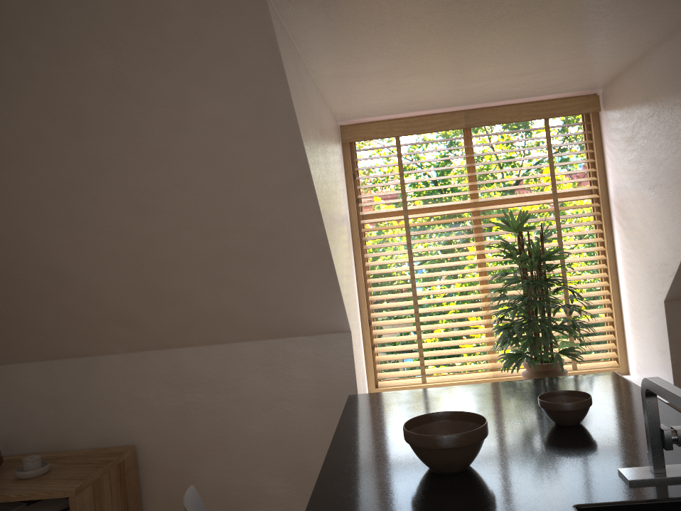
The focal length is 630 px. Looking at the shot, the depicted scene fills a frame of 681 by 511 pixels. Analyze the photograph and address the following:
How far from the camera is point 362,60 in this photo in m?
2.41

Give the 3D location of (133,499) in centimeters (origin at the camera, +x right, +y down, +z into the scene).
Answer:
(-99, 117, 306)

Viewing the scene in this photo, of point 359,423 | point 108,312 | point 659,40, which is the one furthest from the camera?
point 108,312

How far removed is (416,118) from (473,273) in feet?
3.10

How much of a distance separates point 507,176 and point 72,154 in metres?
2.38

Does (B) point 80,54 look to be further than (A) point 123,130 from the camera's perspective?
No

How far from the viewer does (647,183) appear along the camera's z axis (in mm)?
2913

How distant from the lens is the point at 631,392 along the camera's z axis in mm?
2028

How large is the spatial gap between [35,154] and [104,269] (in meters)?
0.64

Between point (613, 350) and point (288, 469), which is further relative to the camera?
point (613, 350)

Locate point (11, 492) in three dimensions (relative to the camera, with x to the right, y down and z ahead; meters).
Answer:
(-1.34, 0.97, 2.62)

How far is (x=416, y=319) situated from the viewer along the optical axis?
354cm

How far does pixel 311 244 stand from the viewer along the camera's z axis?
2.52 metres

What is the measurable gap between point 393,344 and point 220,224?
5.29 ft

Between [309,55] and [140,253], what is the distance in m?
1.04

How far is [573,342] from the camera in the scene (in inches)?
126

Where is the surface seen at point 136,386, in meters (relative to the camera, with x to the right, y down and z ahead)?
(-1.01, 0.65, 3.15)

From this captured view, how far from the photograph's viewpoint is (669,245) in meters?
2.74

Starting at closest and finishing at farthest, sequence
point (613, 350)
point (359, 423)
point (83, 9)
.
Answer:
point (83, 9), point (359, 423), point (613, 350)

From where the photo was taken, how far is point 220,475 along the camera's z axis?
3.11 m

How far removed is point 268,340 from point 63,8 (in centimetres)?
179

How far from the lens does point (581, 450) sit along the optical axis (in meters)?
1.56

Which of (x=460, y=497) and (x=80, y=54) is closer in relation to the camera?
(x=460, y=497)
